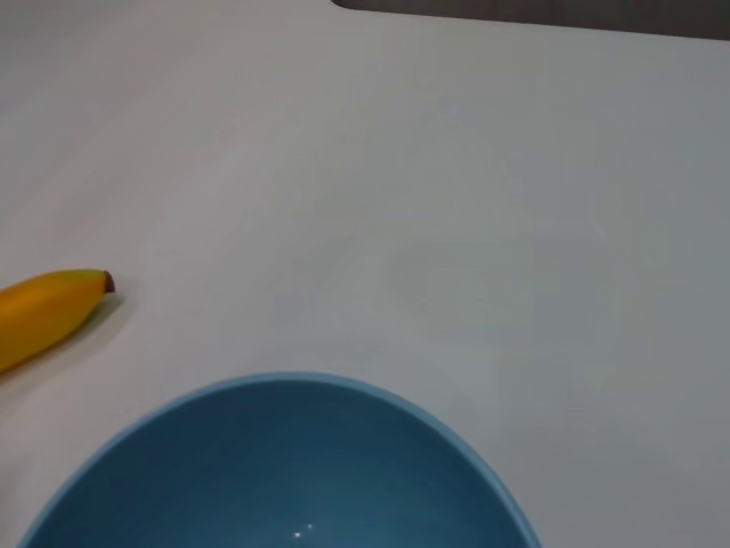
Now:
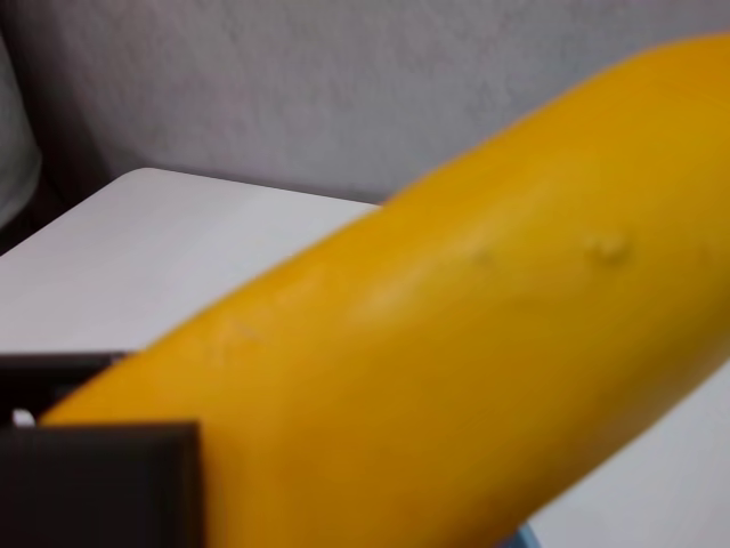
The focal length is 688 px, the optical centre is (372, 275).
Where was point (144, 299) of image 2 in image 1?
[32, 92]
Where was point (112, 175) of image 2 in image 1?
out of view
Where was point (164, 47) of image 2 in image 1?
out of view
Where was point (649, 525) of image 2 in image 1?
[503, 240]
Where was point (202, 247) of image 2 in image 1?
[92, 39]
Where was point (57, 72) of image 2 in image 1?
out of view
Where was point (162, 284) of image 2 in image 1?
[51, 78]
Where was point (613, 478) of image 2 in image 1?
[476, 207]
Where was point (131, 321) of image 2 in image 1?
[20, 113]
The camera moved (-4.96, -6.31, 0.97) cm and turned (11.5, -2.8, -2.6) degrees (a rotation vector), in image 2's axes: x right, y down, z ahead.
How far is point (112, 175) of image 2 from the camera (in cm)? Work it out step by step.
Same point in image 1: out of view, so can't triangulate
Depth by eye ~ 85.9 cm
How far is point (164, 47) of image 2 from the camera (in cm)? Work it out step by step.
Same point in image 1: out of view, so can't triangulate
Depth by eye ~ 66.7 cm
